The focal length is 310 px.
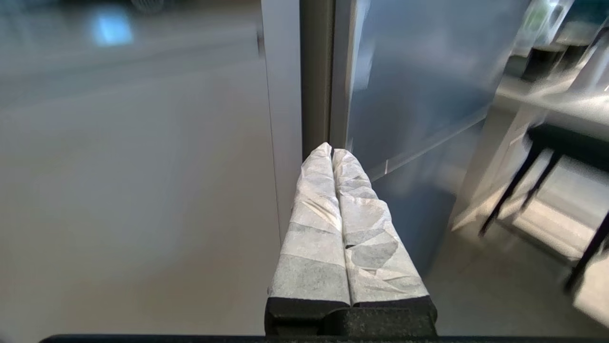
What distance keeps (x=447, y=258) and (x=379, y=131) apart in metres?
1.155

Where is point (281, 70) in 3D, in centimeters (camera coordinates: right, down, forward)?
(-3.5, -17.2, 51.1)

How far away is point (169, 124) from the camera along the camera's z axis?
1.438 feet

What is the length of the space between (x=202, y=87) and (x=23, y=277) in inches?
13.73

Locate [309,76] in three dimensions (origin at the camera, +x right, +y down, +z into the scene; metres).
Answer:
(0.011, -0.184, 0.585)

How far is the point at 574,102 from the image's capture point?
2.810 ft

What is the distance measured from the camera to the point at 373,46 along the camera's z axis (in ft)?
1.604

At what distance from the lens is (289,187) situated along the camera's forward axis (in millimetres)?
665

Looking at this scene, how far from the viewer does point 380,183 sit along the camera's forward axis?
2.363 ft

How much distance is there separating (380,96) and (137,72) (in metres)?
0.390

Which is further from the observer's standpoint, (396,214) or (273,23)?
(396,214)

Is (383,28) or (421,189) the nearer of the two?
(383,28)

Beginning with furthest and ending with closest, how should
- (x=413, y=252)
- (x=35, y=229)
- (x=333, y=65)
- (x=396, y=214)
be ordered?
1. (x=413, y=252)
2. (x=396, y=214)
3. (x=333, y=65)
4. (x=35, y=229)

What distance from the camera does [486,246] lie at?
1552 millimetres

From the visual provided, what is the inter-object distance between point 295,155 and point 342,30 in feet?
0.821

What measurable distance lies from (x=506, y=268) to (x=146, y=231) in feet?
5.200

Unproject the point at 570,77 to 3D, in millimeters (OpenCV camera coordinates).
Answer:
(869, -315, 1001)

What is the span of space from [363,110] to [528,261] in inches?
57.22

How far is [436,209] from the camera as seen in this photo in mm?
1053

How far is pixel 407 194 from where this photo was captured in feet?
2.763

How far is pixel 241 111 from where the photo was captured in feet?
1.640

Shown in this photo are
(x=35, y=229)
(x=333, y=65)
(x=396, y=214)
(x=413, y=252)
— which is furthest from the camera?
(x=413, y=252)

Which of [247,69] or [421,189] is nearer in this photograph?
[247,69]
